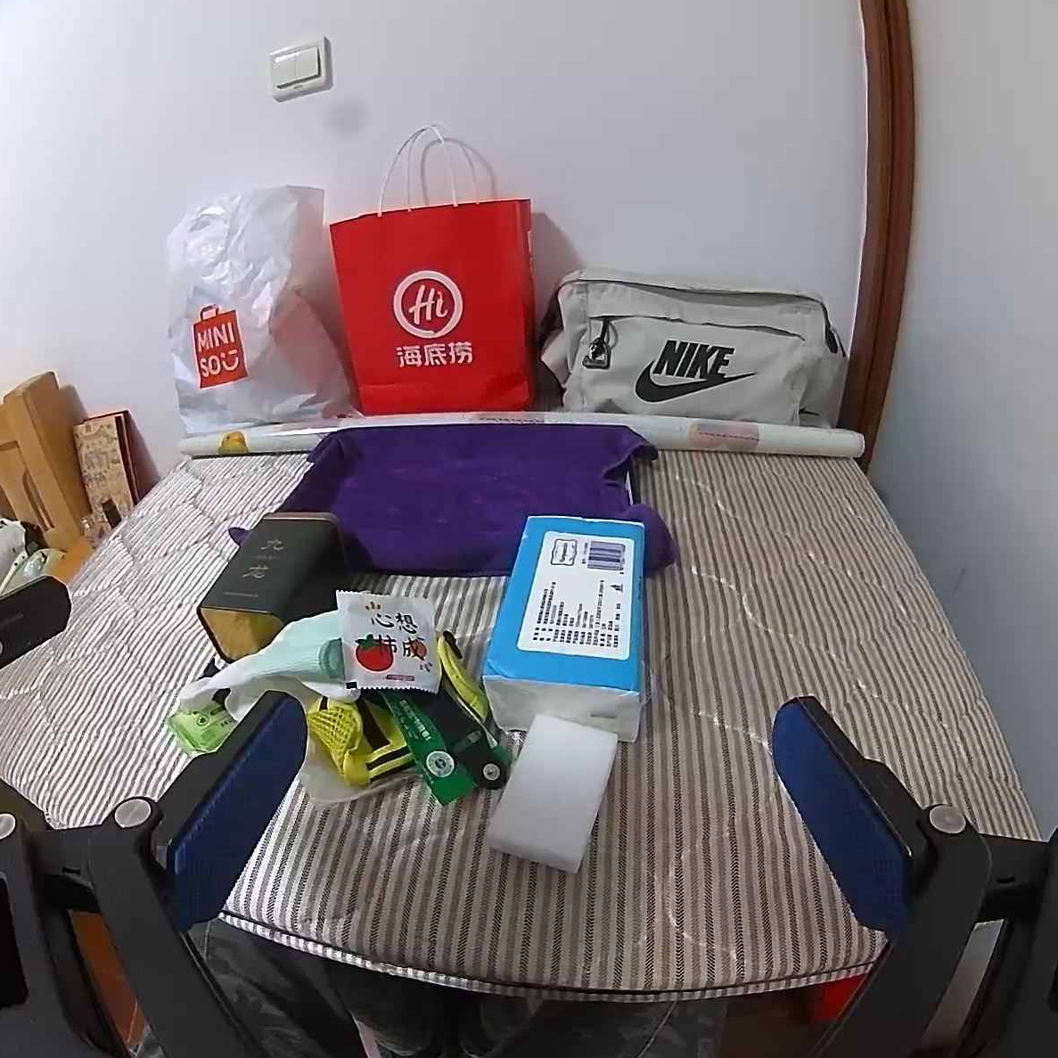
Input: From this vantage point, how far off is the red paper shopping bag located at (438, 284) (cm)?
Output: 58.7 cm
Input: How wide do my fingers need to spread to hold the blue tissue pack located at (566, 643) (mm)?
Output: 88 mm
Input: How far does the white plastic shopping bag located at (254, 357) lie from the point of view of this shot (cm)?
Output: 58.0 cm
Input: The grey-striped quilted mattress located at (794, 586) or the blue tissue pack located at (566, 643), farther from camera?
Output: the grey-striped quilted mattress
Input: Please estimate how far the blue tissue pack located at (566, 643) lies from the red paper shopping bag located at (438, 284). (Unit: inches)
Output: 18.5 in
